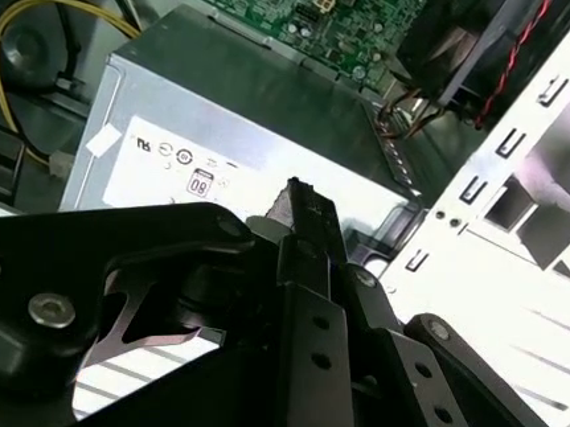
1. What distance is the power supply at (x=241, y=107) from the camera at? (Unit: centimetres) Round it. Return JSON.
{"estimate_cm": 22}
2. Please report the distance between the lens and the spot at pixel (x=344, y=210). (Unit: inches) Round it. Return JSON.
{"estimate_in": 9}
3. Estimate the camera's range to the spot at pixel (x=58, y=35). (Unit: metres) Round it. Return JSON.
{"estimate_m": 0.34}
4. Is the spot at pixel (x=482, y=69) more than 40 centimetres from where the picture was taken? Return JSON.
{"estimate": false}
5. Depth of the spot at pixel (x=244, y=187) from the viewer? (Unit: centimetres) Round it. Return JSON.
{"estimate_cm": 22}
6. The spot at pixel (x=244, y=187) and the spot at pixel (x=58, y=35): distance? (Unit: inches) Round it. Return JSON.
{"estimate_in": 8}
